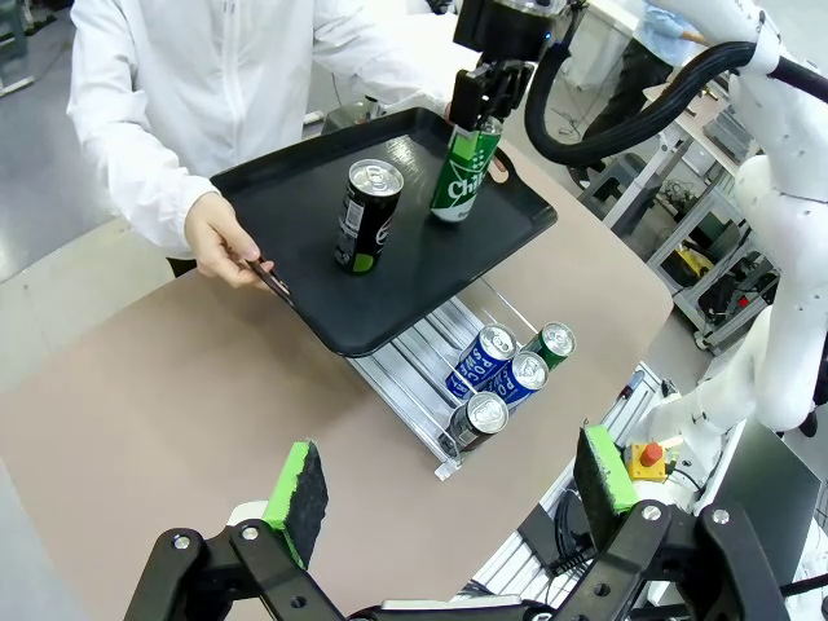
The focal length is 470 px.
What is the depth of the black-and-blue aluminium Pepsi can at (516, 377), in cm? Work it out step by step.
Real size ≈ 4.9 cm
Endpoints: (506, 365), (531, 394)
Apparent size = √((531 - 506)² + (394 - 365)²) = 38 px
Distance = focal length · real size / apparent size = 470 · 4.9 / 38 = 60.6 cm
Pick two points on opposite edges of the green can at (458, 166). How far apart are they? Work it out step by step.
Real size ≈ 4.8 cm
Endpoints: (444, 162), (484, 175)
Apparent size = √((484 - 444)² + (175 - 162)²) = 42 px
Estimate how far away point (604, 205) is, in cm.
242.6
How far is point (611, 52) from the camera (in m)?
3.159
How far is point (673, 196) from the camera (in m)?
2.906
